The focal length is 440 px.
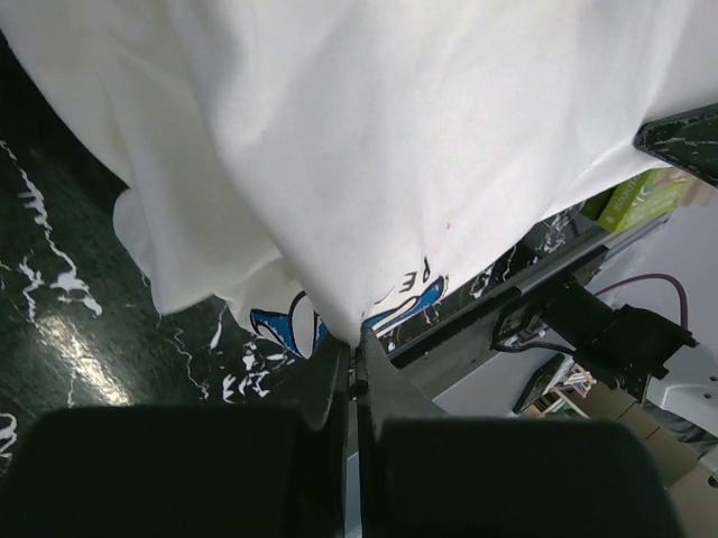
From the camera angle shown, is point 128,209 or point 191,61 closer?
point 191,61

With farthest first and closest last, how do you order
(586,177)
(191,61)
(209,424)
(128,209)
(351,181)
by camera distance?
(586,177)
(128,209)
(351,181)
(191,61)
(209,424)

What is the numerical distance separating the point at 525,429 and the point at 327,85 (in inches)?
4.23

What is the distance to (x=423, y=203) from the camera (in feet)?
0.47

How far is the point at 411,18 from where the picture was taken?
0.400ft

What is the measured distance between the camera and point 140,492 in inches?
1.19

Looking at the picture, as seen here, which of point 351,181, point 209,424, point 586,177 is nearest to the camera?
point 209,424

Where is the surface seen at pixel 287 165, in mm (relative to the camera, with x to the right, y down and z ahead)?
(-19, -28, 115)

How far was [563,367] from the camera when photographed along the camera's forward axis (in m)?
0.92

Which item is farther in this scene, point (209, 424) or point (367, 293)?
point (367, 293)

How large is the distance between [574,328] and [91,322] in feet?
1.57

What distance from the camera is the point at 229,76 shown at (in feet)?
0.34

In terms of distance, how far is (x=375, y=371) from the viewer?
0.310ft

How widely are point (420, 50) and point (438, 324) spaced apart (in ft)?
1.00

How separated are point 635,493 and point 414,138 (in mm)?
120

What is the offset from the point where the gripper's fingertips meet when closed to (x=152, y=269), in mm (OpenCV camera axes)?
(-74, -21, 9)

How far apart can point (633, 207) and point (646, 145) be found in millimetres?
294

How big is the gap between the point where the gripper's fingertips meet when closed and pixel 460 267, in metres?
0.05

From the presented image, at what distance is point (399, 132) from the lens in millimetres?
132

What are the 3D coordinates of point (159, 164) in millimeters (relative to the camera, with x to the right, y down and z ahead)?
(-63, -34, 136)

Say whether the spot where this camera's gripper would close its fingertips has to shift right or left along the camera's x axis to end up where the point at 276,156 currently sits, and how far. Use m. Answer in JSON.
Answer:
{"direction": "left", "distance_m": 0.020}

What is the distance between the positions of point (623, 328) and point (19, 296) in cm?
51.0

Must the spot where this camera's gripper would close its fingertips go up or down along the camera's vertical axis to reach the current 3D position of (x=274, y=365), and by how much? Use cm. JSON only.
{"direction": "down", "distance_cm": 4.2}

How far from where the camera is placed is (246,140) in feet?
0.35

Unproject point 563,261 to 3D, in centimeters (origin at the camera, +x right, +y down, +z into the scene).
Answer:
(23.4, -1.3, 50.3)

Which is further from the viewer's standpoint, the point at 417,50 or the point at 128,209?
the point at 128,209

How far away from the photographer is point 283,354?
28.7 centimetres
